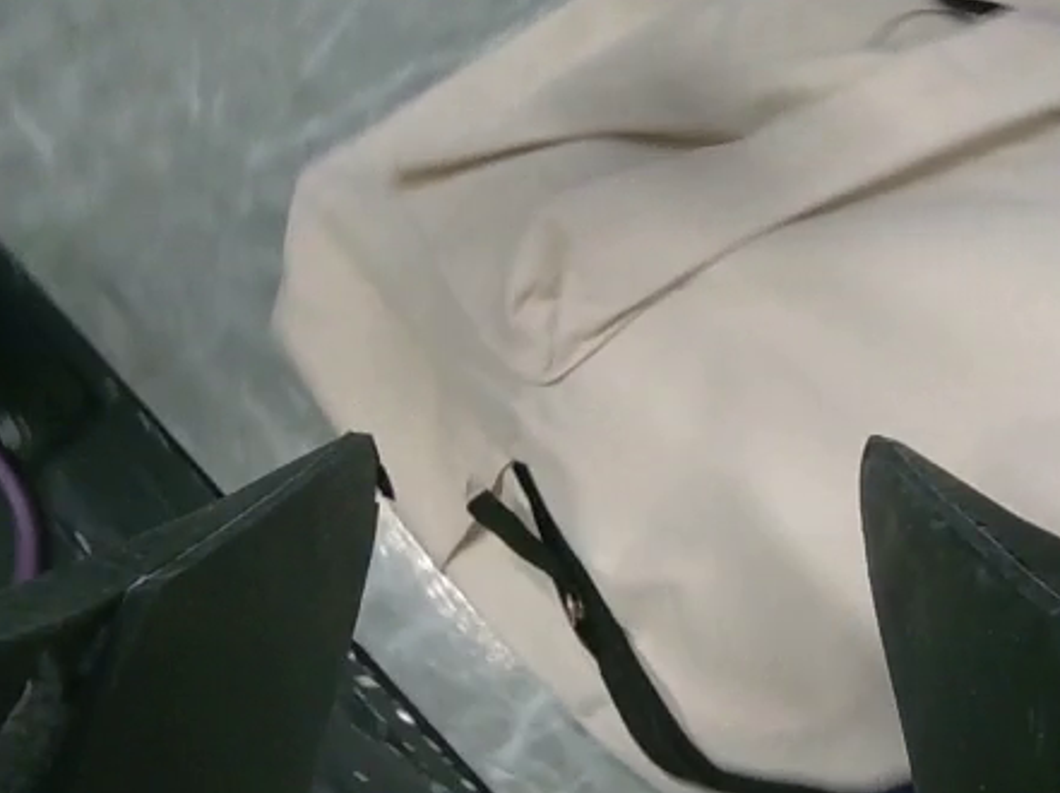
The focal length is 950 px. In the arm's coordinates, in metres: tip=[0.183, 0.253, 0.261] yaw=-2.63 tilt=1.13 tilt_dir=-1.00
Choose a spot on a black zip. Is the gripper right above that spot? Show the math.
Black zip: at (606, 662)
Where the gripper would land: (690, 514)
Error right in the image ≈ -0.026 m
Error up in the image ≈ -0.040 m
Image right, in the arm's axes = (cos(yaw), sin(yaw)) = (cos(-2.63), sin(-2.63)) = (-0.872, -0.490)
Image up, in the arm's axes = (-sin(yaw), cos(yaw)) = (0.490, -0.872)
Move = error right × image right + error up × image up = -0.026 × (-0.872, -0.490) + (-0.040) × (0.490, -0.872) = (0.003, 0.048) m
New position = tip + move = (0.183, 0.253) + (0.003, 0.048) = (0.186, 0.301) m
Distance to move = √(0.003² + 0.048²) = 0.048 m
Lined up (within 0.02 m)? 0.048 ≥ 0.02, so no
